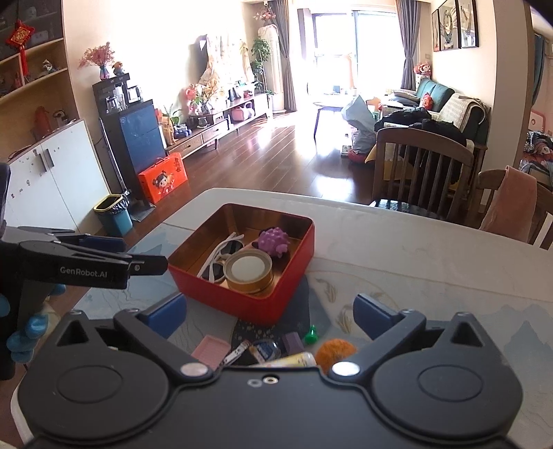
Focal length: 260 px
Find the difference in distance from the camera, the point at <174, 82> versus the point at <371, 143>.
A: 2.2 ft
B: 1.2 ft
B
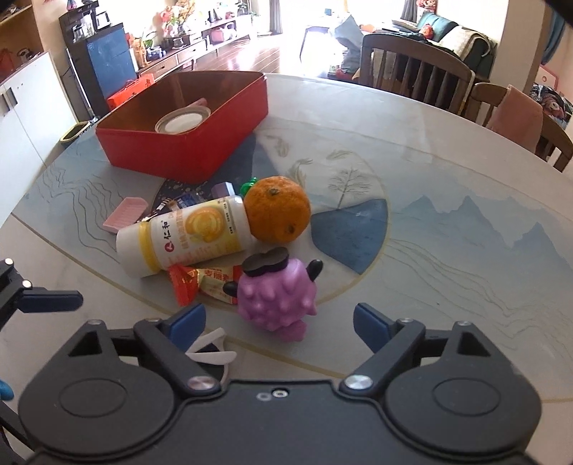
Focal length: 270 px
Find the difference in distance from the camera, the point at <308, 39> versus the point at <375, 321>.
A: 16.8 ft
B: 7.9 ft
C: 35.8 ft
B
